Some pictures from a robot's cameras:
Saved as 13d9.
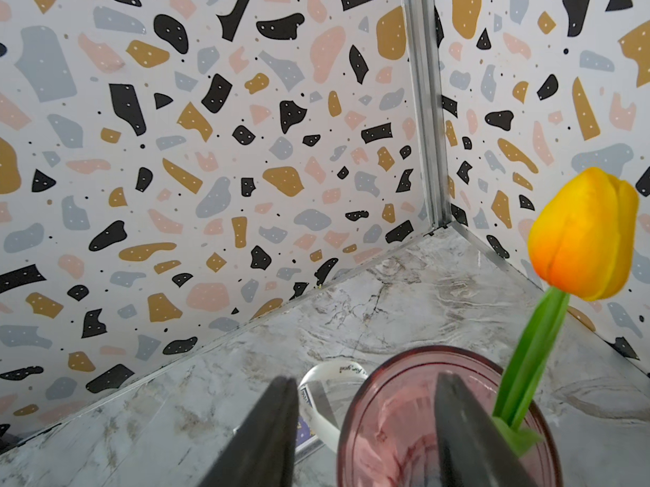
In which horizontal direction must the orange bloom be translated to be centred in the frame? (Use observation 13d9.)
Left

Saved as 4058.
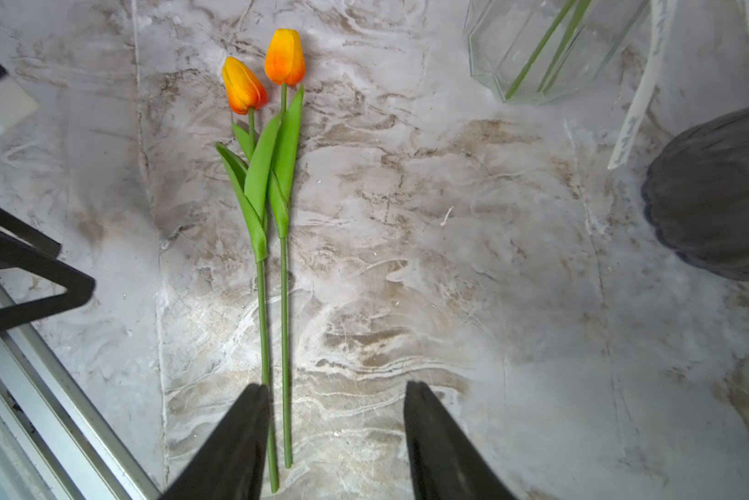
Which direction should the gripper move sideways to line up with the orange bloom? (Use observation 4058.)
Left

